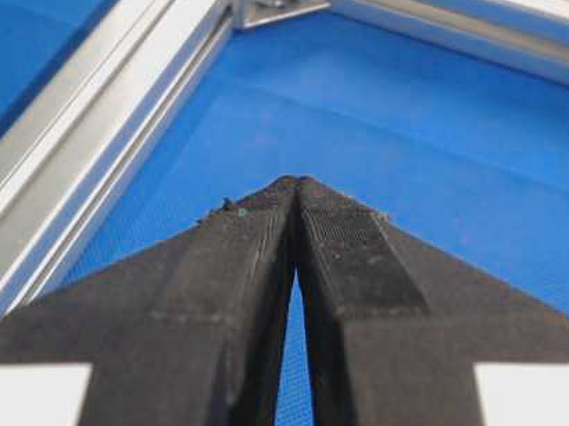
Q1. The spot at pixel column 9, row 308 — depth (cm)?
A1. about 23.7 centimetres

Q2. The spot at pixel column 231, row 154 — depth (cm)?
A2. about 29.1 centimetres

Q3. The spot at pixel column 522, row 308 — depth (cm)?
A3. about 8.1 centimetres

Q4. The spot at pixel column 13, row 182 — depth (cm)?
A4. about 25.0 centimetres

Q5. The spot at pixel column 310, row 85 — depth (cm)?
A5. about 31.3 centimetres

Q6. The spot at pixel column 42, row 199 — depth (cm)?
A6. about 24.7 centimetres

